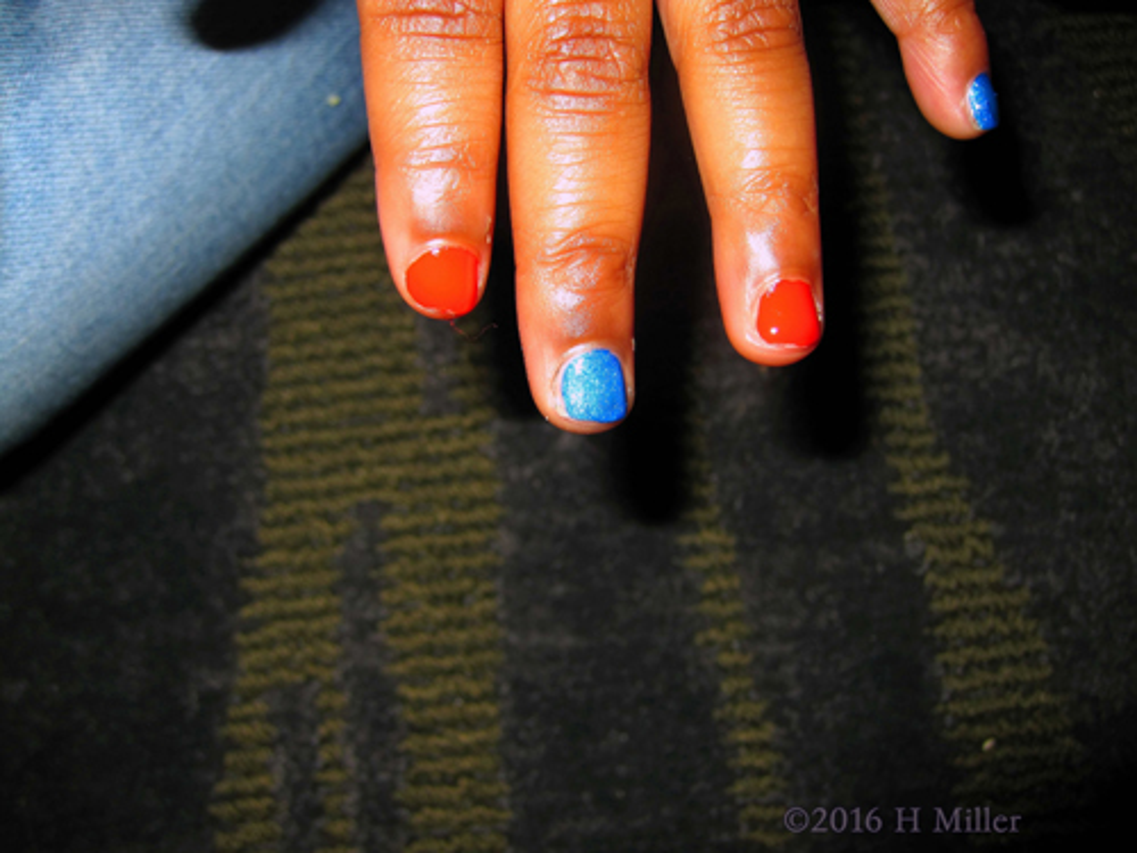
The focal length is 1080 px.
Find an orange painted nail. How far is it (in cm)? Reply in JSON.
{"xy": [444, 280], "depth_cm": 15.4}
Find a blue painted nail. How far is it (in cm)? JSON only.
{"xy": [594, 387], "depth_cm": 15.5}
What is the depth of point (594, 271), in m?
0.154
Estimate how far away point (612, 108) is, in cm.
16.0
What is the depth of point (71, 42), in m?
0.188
